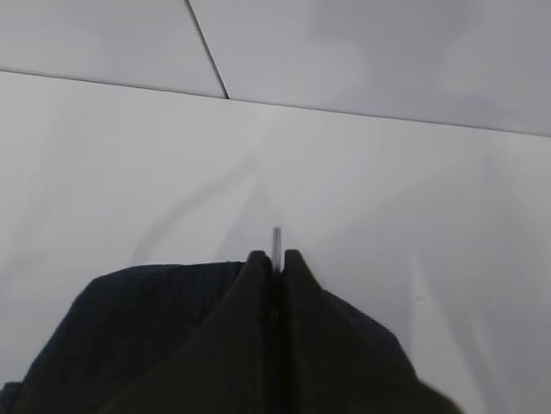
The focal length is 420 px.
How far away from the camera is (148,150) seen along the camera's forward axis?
37.7 centimetres

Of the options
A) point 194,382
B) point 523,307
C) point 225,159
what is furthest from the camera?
point 225,159

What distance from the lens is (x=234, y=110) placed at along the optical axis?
0.379 metres

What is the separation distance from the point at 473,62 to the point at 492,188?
94mm

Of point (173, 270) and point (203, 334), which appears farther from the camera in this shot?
point (173, 270)

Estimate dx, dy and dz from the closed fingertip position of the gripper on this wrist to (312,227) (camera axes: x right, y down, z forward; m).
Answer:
(0.028, 0.002, 0.199)

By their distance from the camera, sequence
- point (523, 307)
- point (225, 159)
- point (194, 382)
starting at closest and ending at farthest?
point (194, 382) → point (523, 307) → point (225, 159)

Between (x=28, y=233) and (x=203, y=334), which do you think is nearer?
(x=203, y=334)

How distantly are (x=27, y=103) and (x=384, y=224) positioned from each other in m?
0.366

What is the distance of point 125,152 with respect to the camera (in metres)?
0.380

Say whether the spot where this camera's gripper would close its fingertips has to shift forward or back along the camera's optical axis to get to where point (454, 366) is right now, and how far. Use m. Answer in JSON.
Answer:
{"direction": "forward", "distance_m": 0.144}

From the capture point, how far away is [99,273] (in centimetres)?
33.3

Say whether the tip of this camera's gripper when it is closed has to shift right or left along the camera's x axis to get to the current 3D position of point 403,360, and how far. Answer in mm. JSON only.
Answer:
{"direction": "right", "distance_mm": 82}

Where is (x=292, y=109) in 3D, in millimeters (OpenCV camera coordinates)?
(13, -72, 369)

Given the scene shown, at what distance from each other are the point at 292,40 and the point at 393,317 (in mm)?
200

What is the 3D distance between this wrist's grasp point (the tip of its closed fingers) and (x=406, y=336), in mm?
191

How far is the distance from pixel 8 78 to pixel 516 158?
1.599 feet

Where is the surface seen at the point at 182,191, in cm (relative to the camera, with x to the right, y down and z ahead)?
(-8.0, 0.0, 35.3)

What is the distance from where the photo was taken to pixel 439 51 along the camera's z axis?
26.7cm

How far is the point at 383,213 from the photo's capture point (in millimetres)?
315

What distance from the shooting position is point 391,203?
12.51 inches

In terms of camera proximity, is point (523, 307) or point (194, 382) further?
point (523, 307)

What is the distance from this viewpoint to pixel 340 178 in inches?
13.13

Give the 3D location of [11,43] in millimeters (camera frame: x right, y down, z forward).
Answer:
(-243, -135, 388)

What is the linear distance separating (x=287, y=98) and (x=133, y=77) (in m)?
0.147

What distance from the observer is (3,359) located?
1.033ft
